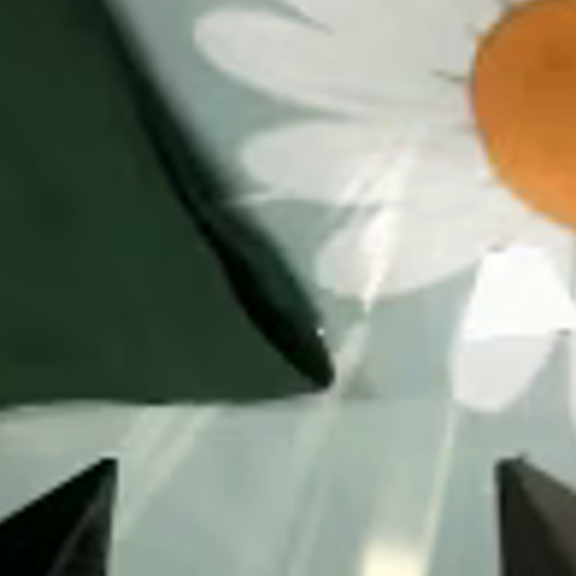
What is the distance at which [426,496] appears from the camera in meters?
0.232

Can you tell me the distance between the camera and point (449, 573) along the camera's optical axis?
24.2cm

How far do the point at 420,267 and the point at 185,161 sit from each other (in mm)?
41

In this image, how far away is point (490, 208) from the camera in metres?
0.185

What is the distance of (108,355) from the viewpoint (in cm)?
24.9

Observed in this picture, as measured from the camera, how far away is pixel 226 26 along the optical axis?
18.8cm

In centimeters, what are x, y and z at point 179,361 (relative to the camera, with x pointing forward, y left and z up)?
(23.7, 1.9, -1.3)

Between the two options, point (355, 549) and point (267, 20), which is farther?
point (355, 549)

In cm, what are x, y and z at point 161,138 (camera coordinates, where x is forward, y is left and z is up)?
(20.9, 2.0, 2.3)

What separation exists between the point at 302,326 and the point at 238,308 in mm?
11

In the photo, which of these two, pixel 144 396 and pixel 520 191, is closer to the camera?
pixel 520 191

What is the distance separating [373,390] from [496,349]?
0.028m

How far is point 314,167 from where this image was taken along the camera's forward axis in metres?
0.197

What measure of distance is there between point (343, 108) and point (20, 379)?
11.3cm

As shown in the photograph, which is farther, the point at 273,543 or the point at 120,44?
the point at 273,543

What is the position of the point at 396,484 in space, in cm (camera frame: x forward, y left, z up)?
(23.4, -1.9, -3.4)

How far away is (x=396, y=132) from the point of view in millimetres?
185

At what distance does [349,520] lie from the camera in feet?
0.811

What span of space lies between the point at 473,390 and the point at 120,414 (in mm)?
84

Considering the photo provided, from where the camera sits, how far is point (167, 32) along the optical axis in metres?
0.195
